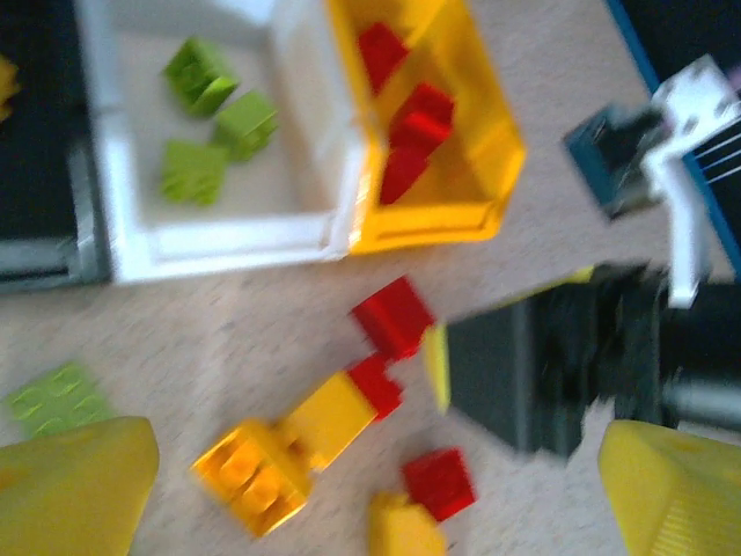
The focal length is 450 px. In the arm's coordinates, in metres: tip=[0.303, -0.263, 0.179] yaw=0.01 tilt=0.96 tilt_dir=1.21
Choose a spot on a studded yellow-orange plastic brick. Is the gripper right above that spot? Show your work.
Studded yellow-orange plastic brick: pixel (248, 475)
Going straight down, the gripper lands at: (235, 453)
Offset right in the image: about 0.007 m
Offset up in the image: about -0.009 m
Image right, in the arm's axes = (cos(yaw), sin(yaw)) = (cos(0.01), sin(0.01)) = (1.000, 0.010)
Image up, in the arm's axes = (-sin(yaw), cos(yaw)) = (-0.010, 1.000)
Move = offset right * image right + offset up * image up = 0.007 * (1.000, 0.010) + (-0.009) * (-0.010, 1.000) = (0.007, -0.009) m
New position = tip + move = (0.303, -0.263) + (0.007, -0.009) = (0.310, -0.272) m
Length of the move = sqrt(0.007^2 + (-0.009)^2) = 0.011 m
Lined up (within 0.02 m)? 0.011 < 0.02, so yes
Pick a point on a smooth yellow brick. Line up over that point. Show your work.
Smooth yellow brick: pixel (329, 417)
Going straight down, the gripper lands at: (235, 453)
Offset right in the image: about 0.043 m
Offset up in the image: about 0.019 m
Image right, in the arm's axes = (cos(yaw), sin(yaw)) = (cos(0.01), sin(0.01)) = (1.000, 0.010)
Image up, in the arm's axes = (-sin(yaw), cos(yaw)) = (-0.010, 1.000)
Move = offset right * image right + offset up * image up = 0.043 * (1.000, 0.010) + 0.019 * (-0.010, 1.000) = (0.043, 0.019) m
New position = tip + move = (0.303, -0.263) + (0.043, 0.019) = (0.346, -0.244) m
Length of the move = sqrt(0.043^2 + 0.019^2) = 0.047 m
Lined up to begin with (within 0.02 m)? 0.047 >= 0.02, so no
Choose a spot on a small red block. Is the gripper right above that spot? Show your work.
Small red block: pixel (376, 382)
Going straight down, the gripper lands at: (235, 453)
Offset right in the image: about 0.069 m
Offset up in the image: about 0.038 m
Image right, in the arm's axes = (cos(yaw), sin(yaw)) = (cos(0.01), sin(0.01)) = (1.000, 0.010)
Image up, in the arm's axes = (-sin(yaw), cos(yaw)) = (-0.010, 1.000)
Move = offset right * image right + offset up * image up = 0.069 * (1.000, 0.010) + 0.038 * (-0.010, 1.000) = (0.069, 0.039) m
New position = tip + move = (0.303, -0.263) + (0.069, 0.039) = (0.372, -0.224) m
Length of the move = sqrt(0.069^2 + 0.039^2) = 0.079 m
Lined up (within 0.02 m)? 0.079 >= 0.02, so no
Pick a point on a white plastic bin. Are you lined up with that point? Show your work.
White plastic bin: pixel (220, 248)
Going straight down, the gripper lands at: (235, 453)
Offset right in the image: about -0.022 m
Offset up in the image: about 0.096 m
Image right, in the arm's axes = (cos(yaw), sin(yaw)) = (cos(0.01), sin(0.01)) = (1.000, 0.010)
Image up, in the arm's axes = (-sin(yaw), cos(yaw)) = (-0.010, 1.000)
Move = offset right * image right + offset up * image up = -0.022 * (1.000, 0.010) + 0.096 * (-0.010, 1.000) = (-0.023, 0.096) m
New position = tip + move = (0.303, -0.263) + (-0.023, 0.096) = (0.280, -0.167) m
Length of the move = sqrt((-0.023)^2 + 0.096^2) = 0.099 m
Lined up (within 0.02 m)? 0.099 >= 0.02, so no
